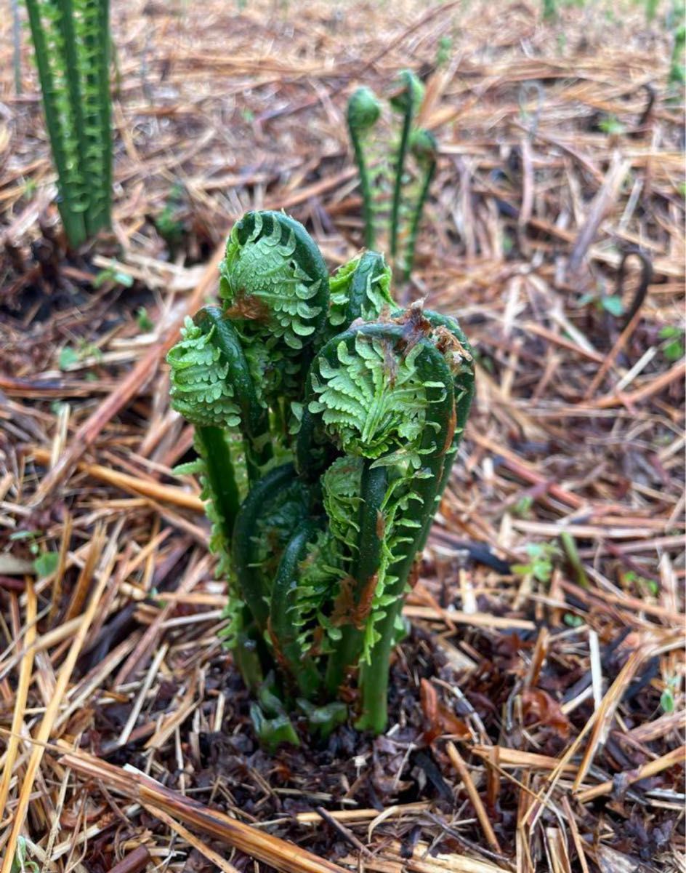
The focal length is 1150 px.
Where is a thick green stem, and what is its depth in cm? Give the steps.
Location: (361, 575)
Endpoints: (335, 694), (381, 467)
Span in pixels = sqrt((381 - 335)^2 + (694 - 467)^2) = 232 px
True span ≈ 7.4 cm
Depth = focal length * true span / span in pixels = 1150 * 7.4 / 232 = 36.7 cm
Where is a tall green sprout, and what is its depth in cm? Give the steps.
Location: (315, 465)
Endpoints: (293, 221), (324, 732)
Span in pixels = sqrt((324 - 293)^2 + (732 - 221)^2) = 512 px
True span ≈ 16.2 cm
Depth = focal length * true span / span in pixels = 1150 * 16.2 / 512 = 36.4 cm
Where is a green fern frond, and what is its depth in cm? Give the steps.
Location: (274, 280)
Endpoints: (249, 212), (298, 350)
Span in pixels = sqrt((298 - 249)^2 + (350 - 212)^2) = 146 px
True span ≈ 4.4 cm
Depth = focal length * true span / span in pixels = 1150 * 4.4 / 146 = 34.7 cm
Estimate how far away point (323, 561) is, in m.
0.380
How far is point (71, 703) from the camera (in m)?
0.475
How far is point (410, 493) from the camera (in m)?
0.362
